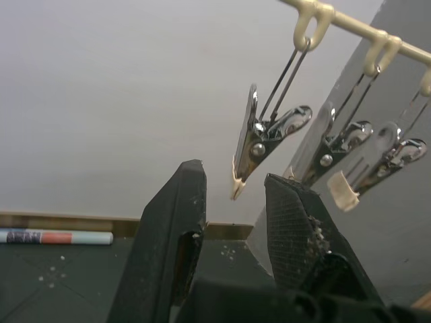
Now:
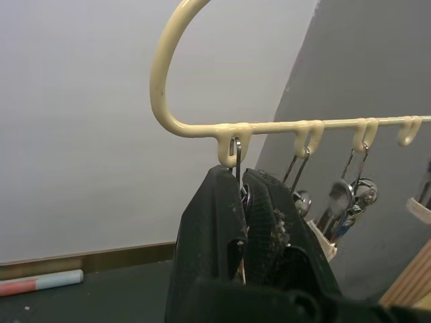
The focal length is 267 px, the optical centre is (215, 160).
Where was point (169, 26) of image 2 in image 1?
out of view
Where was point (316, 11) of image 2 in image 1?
out of view
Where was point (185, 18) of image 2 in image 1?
out of view
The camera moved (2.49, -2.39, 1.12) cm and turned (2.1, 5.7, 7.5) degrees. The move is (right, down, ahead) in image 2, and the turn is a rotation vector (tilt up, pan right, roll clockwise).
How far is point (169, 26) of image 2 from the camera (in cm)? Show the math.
Match in image 1: out of view, so can't triangulate
Depth ≈ 8.4 cm
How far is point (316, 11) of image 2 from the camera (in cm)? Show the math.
Match in image 1: out of view, so can't triangulate
Depth ≈ 81.4 cm
